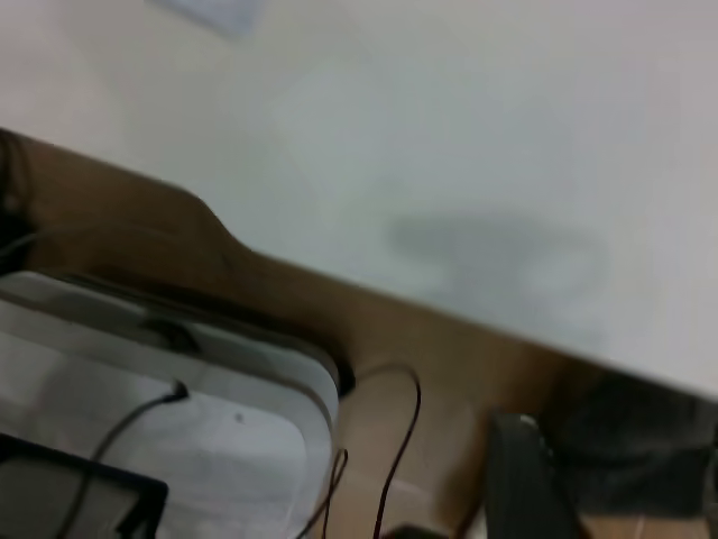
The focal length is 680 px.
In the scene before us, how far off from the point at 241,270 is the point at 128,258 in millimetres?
220

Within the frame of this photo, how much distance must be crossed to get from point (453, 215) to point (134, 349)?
0.58m

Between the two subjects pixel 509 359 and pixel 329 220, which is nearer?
pixel 329 220

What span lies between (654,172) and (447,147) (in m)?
0.14

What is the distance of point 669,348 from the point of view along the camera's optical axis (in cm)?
46.6

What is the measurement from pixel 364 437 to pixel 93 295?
22.90 inches

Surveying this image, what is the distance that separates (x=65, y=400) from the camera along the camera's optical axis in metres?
0.87

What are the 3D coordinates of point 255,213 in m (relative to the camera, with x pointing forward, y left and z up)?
(0.462, 0.066, 0.042)

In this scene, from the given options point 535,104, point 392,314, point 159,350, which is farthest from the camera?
point 392,314

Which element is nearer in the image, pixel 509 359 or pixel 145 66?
pixel 145 66

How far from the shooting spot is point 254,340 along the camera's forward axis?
1052 millimetres

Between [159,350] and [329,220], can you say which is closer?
[329,220]

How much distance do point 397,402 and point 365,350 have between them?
0.12 metres

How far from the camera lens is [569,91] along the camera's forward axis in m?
0.44

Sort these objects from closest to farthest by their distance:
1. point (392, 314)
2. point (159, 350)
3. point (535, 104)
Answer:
point (535, 104)
point (159, 350)
point (392, 314)

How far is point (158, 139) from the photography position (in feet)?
1.50

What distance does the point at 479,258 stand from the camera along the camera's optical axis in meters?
0.46

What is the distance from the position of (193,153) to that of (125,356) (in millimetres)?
506

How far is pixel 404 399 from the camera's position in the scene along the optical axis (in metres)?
1.32

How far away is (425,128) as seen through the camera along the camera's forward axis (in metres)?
0.45

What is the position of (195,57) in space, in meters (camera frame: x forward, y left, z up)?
(0.449, 0.103, 0.142)

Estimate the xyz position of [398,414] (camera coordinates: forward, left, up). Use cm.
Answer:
(132.7, -8.9, -27.2)

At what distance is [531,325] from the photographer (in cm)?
46.7
